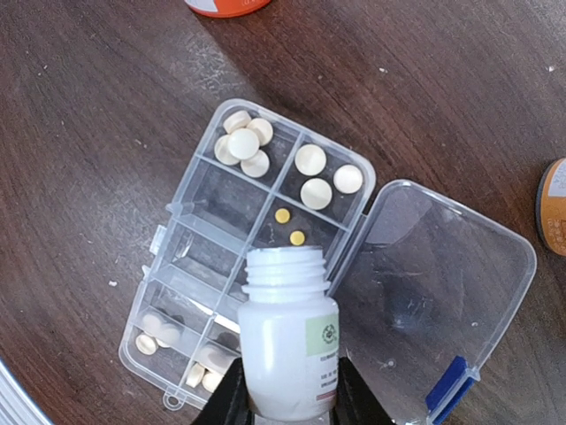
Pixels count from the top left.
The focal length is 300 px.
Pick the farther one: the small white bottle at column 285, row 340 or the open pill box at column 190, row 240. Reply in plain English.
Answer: Seen from the camera, of the small white bottle at column 285, row 340 and the open pill box at column 190, row 240 the further one is the open pill box.
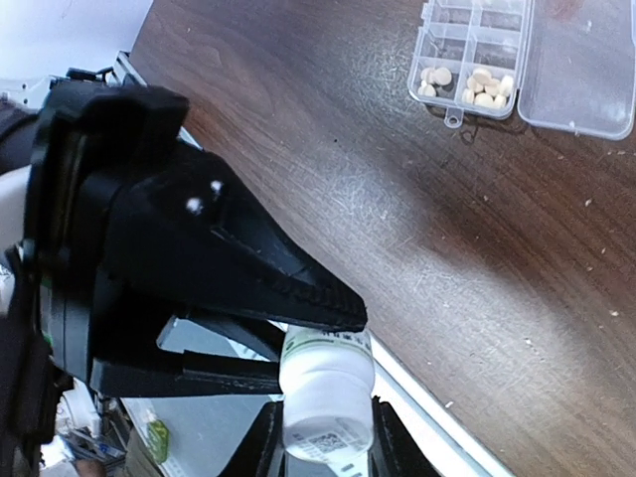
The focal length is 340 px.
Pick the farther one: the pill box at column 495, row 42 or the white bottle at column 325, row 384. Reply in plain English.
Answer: Seen from the camera, of the pill box at column 495, row 42 and the white bottle at column 325, row 384 the further one is the pill box.
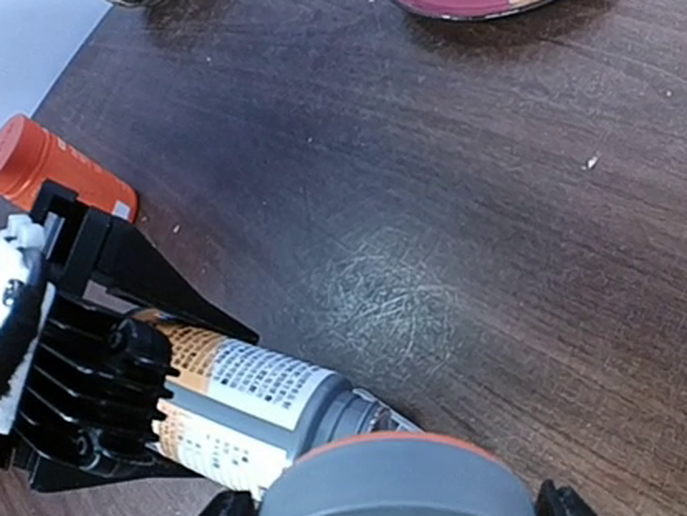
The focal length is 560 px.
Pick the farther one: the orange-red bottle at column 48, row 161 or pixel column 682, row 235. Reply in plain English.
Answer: Seen from the camera, of the orange-red bottle at column 48, row 161 and pixel column 682, row 235 the further one is the orange-red bottle at column 48, row 161.
